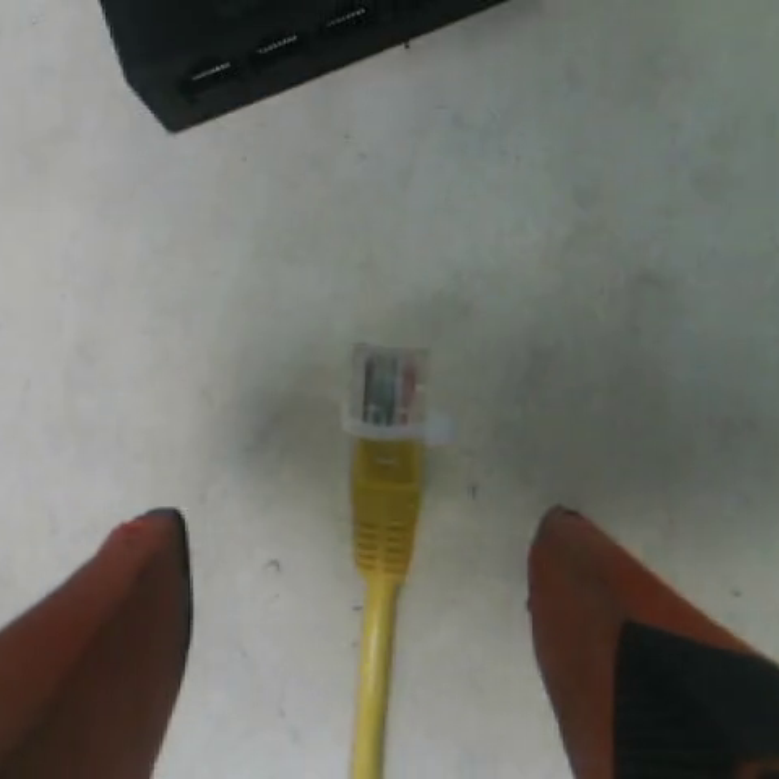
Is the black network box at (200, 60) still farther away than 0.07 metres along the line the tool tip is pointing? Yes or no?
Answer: No
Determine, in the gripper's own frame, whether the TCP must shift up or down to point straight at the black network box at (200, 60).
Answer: Up
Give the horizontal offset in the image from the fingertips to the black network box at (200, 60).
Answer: Left: 3.0 centimetres
